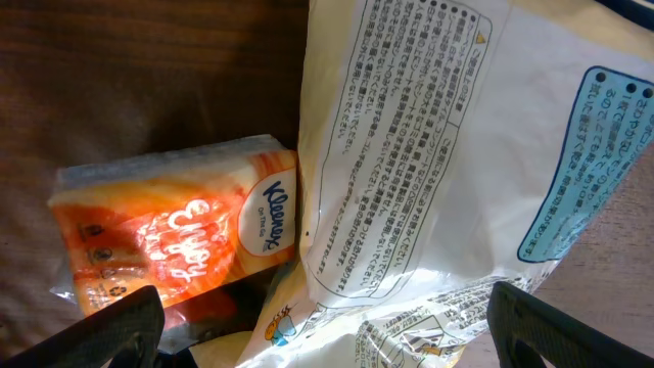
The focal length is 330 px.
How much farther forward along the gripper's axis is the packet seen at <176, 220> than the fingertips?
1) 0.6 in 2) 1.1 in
1)
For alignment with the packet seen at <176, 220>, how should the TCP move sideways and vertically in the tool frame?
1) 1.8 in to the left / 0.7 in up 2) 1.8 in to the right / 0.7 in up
1)
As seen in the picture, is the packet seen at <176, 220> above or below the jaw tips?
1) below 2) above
2)
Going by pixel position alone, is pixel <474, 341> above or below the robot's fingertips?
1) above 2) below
2)
